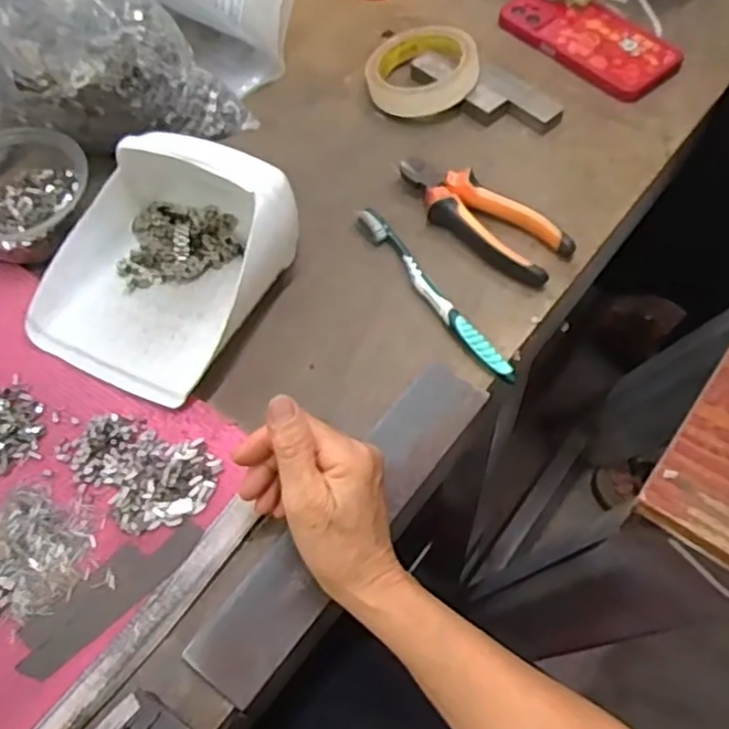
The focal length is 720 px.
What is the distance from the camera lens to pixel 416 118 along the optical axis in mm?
638

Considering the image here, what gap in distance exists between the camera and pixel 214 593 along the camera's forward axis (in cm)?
44.0

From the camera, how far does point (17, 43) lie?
51.2cm

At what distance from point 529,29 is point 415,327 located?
0.340 metres

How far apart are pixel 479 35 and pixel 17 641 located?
61.5 cm

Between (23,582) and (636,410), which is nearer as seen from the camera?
(23,582)

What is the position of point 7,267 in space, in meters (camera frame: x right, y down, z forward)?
(-0.281, -0.076, 0.567)

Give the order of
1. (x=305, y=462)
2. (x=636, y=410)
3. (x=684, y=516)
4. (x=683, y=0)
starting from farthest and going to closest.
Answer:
(x=636, y=410)
(x=683, y=0)
(x=684, y=516)
(x=305, y=462)

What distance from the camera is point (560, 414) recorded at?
117.5 cm

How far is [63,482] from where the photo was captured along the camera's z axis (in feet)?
1.541

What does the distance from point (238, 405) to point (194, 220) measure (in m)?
0.165

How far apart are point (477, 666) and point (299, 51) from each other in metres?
0.569

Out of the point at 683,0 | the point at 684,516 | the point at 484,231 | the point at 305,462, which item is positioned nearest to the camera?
the point at 305,462

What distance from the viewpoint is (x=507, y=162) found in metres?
0.608

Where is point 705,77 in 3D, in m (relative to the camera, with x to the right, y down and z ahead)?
(0.297, -0.250, 0.629)

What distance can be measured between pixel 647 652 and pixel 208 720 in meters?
0.795

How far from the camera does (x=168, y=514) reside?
45.3 centimetres

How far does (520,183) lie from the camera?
23.36 inches

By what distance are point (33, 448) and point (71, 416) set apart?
1.22 inches

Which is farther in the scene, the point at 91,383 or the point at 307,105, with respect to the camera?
the point at 307,105

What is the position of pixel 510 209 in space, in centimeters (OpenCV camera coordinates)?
(11.3, -12.0, 55.7)

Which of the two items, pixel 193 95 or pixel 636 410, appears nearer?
pixel 193 95

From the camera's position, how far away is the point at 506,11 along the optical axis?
2.267 feet
